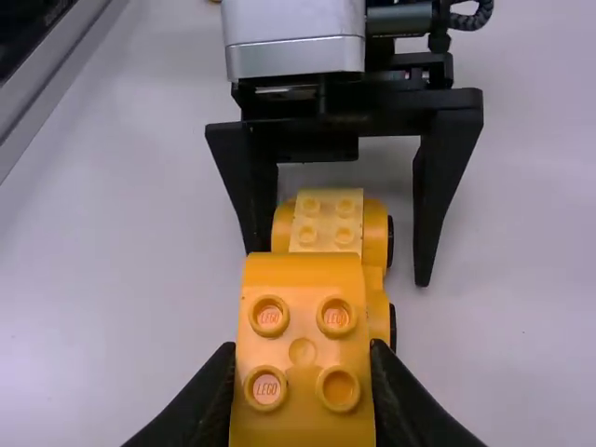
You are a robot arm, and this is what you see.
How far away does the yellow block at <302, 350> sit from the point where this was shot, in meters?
0.085 meters from the camera.

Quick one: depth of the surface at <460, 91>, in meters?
It's 0.146 meters away.

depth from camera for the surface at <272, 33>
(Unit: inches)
It's about 4.2 inches away.

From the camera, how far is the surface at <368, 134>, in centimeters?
I'd estimate 17.5 centimeters.

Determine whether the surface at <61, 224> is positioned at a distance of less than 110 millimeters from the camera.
No.

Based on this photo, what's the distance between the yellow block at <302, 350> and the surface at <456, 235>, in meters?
Roughly 0.142 meters in a straight line.

